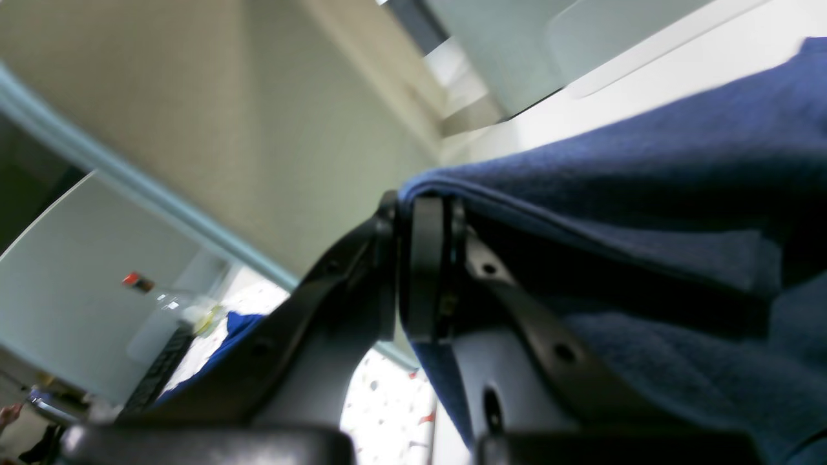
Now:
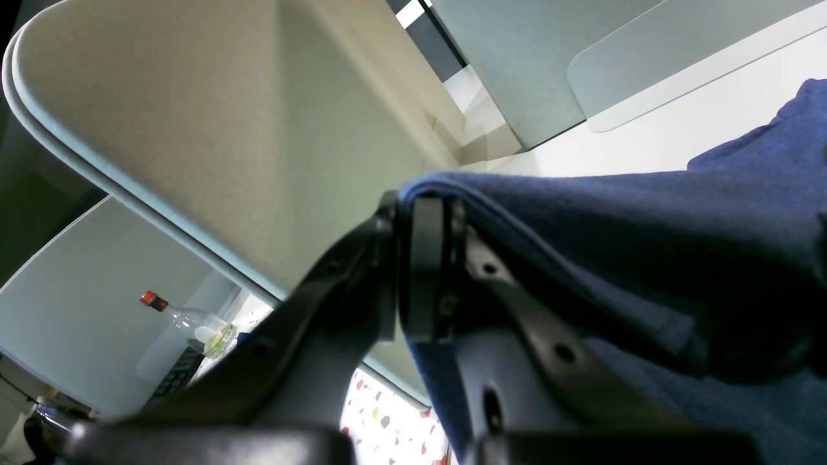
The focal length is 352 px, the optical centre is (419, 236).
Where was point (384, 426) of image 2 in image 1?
[373, 390]
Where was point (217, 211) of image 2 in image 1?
[192, 178]
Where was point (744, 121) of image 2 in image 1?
[716, 80]
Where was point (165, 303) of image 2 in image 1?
[152, 284]
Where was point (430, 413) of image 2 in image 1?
[417, 375]
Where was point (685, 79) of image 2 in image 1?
[662, 42]
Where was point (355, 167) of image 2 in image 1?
[334, 137]
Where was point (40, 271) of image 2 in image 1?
[20, 258]
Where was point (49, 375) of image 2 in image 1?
[42, 363]
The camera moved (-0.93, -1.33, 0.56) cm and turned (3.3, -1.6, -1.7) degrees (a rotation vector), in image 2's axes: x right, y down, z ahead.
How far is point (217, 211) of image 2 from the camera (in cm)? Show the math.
Match in image 1: (192, 178)
Lens distortion: small
Corrected for the turn = (192, 178) rotated by (-3.3, 1.6, 1.7) degrees = (209, 193)
Disparity in y = 193 - 211 = -18 px
Pixels from centre = 193 - 236 = -43 px
Depth = (focal length * move down - pixels from centre * move ahead) / disparity = (352 * (-1.33) - (-43) * 0.56) / (-18) = (-468.16 - (-24.08)) / (-18) = -444.08 / (-18) = 24.7 cm
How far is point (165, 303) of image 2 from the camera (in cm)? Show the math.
Match in image 1: (152, 284)
Lens distortion: small
Corrected for the turn = (152, 284) rotated by (-3.3, 1.6, 1.7) degrees = (163, 296)
Disparity in y = 296 - 303 = -7 px, too small to triangulate
Depth: about 80.0 cm
